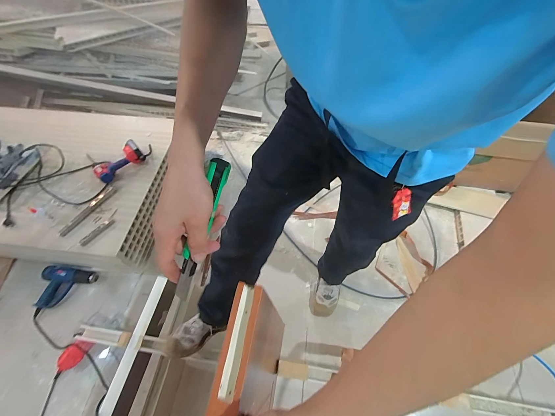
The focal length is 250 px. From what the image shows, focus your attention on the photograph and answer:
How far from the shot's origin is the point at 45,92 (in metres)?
1.84

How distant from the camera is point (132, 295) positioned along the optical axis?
118.8 cm

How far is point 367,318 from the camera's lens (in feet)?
3.66

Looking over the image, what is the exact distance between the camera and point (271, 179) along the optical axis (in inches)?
21.23

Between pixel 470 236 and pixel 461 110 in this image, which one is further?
pixel 470 236

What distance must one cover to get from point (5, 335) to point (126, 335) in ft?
2.49

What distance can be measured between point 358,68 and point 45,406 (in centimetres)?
149.8

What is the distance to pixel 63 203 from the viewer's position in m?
1.17

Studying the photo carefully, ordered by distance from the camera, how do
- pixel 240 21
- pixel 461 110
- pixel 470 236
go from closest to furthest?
pixel 461 110
pixel 240 21
pixel 470 236

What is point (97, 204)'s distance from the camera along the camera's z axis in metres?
1.17

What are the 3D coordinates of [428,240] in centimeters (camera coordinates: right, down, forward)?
(76.8, 16.6, 127.9)

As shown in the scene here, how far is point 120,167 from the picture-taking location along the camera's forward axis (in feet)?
4.05

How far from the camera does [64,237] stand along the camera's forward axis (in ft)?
3.55

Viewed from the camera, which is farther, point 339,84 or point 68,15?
point 68,15

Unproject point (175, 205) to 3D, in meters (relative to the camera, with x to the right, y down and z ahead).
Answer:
(-0.115, -0.002, 0.285)

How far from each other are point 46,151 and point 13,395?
106.6cm

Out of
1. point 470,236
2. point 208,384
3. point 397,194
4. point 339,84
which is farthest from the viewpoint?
point 470,236

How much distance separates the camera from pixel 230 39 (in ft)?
1.16

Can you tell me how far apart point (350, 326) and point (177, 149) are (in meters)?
1.09

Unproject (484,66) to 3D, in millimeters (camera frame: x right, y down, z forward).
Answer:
(148, -101, 180)

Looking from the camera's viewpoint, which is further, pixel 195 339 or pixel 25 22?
pixel 25 22

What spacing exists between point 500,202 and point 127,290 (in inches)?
77.85

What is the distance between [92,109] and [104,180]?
105.3 cm
